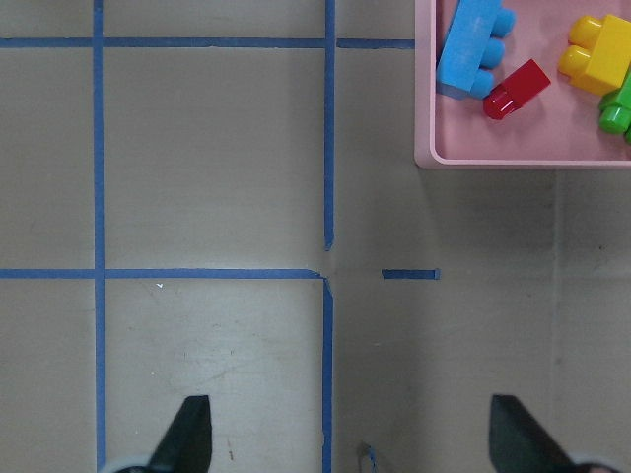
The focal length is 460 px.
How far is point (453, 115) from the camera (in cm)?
47.0
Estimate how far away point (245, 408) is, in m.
0.484
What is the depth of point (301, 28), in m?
0.463
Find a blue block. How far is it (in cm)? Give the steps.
Pixel: (471, 48)
Edge pixels: (446, 38), (502, 57)
Apparent span = sqrt((502 - 446)^2 + (57 - 38)^2) = 59 px
Actual span ≈ 5.8 cm
Distance = focal length * actual span / apparent span = 460 * 5.8 / 59 = 45.2 cm
